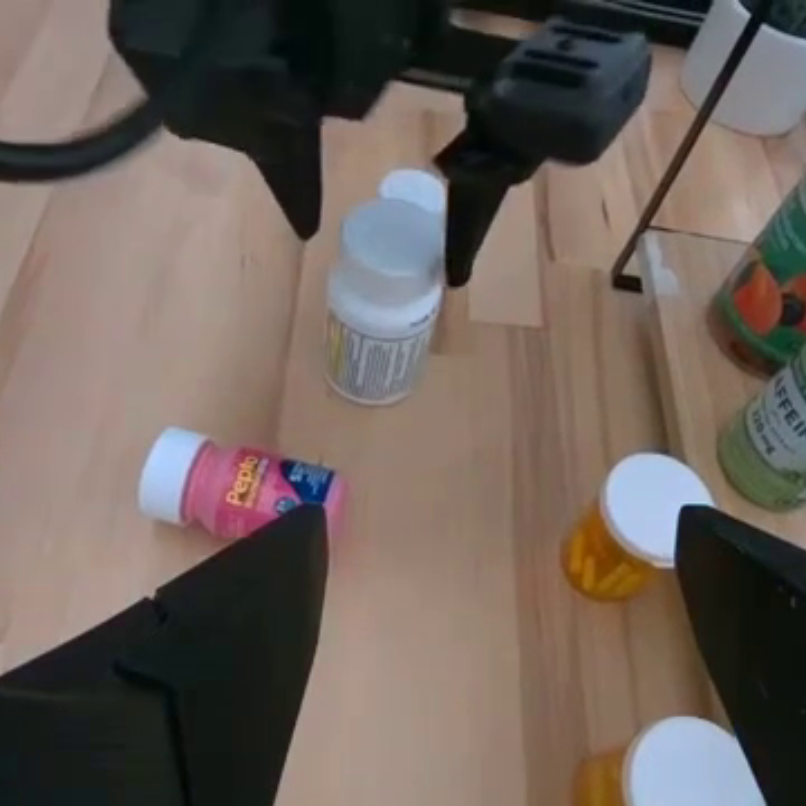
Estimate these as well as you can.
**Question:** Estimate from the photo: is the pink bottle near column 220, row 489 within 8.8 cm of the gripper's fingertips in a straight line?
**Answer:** no

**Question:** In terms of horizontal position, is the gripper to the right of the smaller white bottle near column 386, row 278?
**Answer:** yes

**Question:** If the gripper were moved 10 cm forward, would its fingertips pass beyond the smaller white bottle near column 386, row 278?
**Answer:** no

